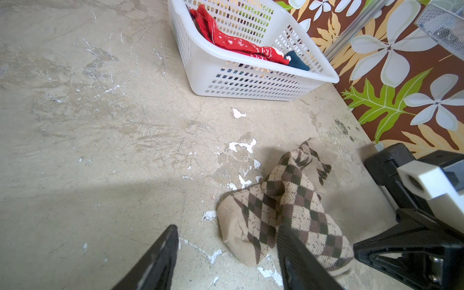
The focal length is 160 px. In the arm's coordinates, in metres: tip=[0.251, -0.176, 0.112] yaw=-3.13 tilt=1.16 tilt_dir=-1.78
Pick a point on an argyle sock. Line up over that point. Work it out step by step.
Argyle sock: pixel (286, 195)
Where the gripper would land: (185, 250)
Error right in the picture ≈ 0.107 m
Error up in the picture ≈ 0.055 m
Picture right, in the arm's axes = (cos(yaw), sin(yaw)) = (cos(-3.13), sin(-3.13)) = (-1.000, -0.012)
Picture up, in the arm's axes = (-sin(yaw), cos(yaw)) = (0.012, -1.000)
Move = error right × picture right + error up × picture up = 0.107 × (-1.000, -0.012) + 0.055 × (0.012, -1.000) = (-0.106, -0.056) m
Target = tip + move = (0.251, -0.176) + (-0.106, -0.056) = (0.145, -0.232) m
Distance to move = √((-0.106)² + (-0.056)²) = 0.120 m
Lined up before the move (within 0.02 m)? 0.120 ≥ 0.02, so no
